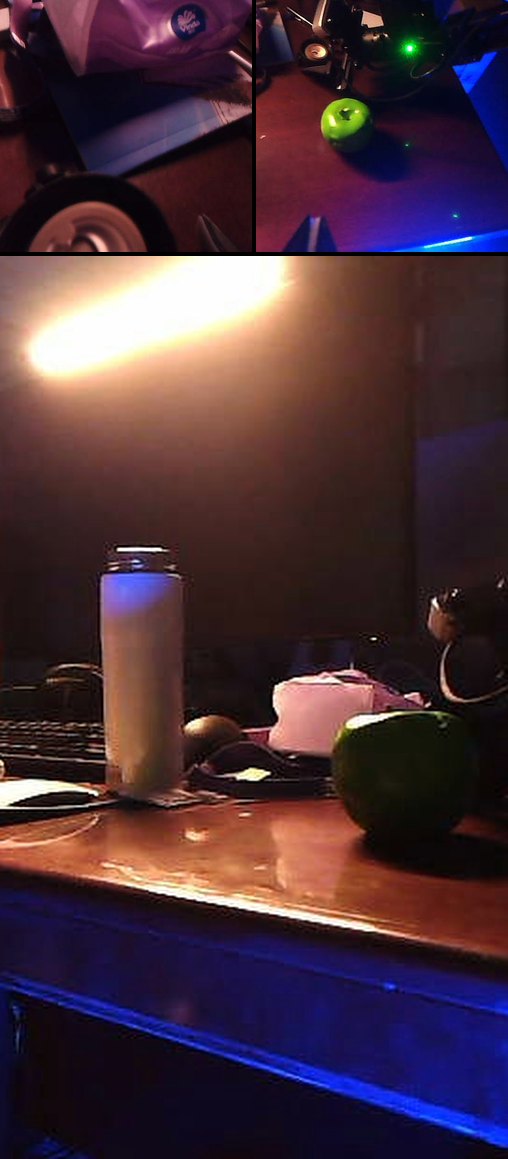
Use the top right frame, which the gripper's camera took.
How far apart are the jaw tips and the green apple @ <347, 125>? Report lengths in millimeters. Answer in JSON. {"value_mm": 351}
